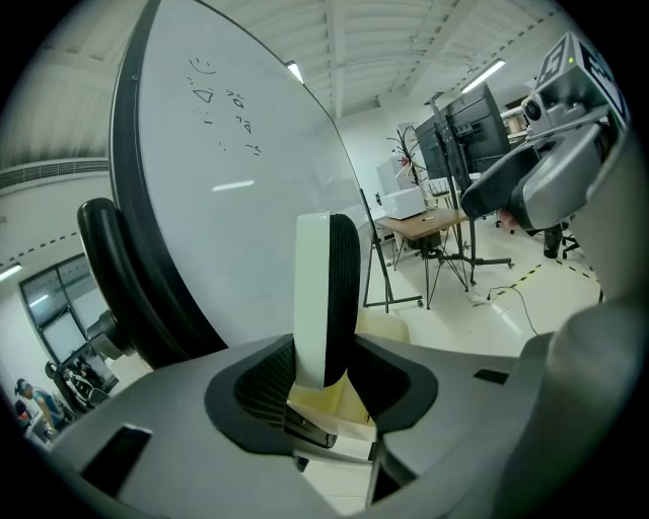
What distance separates pixel (385, 263) from the camera?
=> 2.2 m
What distance separates pixel (405, 213) from the camera?
=> 1.3 m
What distance separates pixel (459, 283) from the camera?
=> 1.2 m
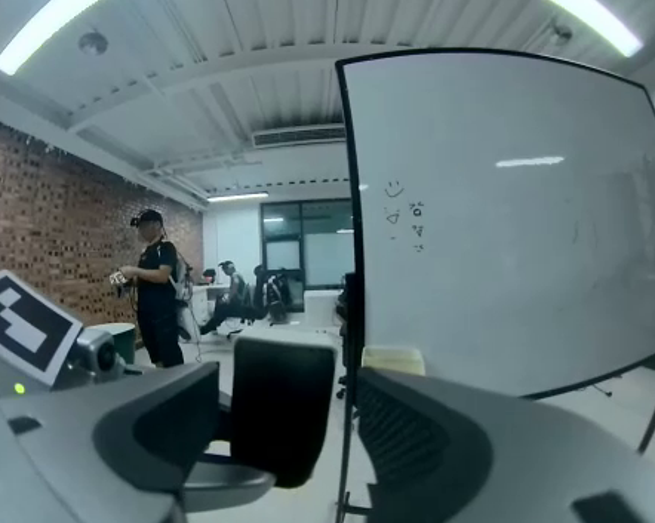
What distance separates pixel (488, 199) from the camera?
=> 0.4 m
What distance separates pixel (440, 273) from the camera?
=> 0.5 m
What distance separates pixel (258, 211) from the camera?
=> 3.9 m
